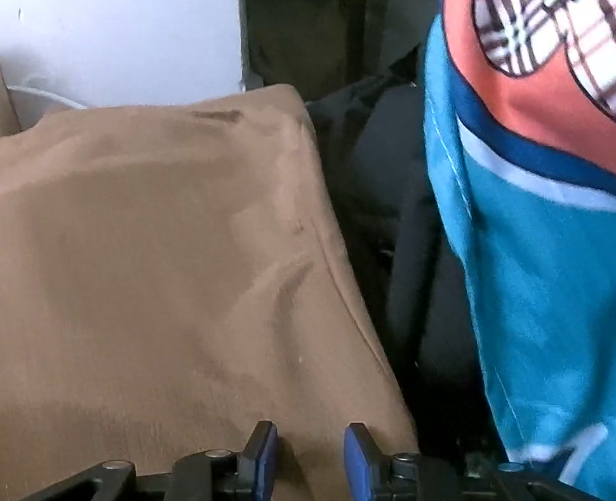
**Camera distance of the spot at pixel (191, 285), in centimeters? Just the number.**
18.3

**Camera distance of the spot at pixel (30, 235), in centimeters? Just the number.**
18.8

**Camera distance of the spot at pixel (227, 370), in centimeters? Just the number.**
15.8

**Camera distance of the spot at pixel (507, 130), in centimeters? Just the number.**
13.5

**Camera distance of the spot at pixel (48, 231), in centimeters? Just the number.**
19.0

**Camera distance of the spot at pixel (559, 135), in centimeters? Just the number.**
12.2

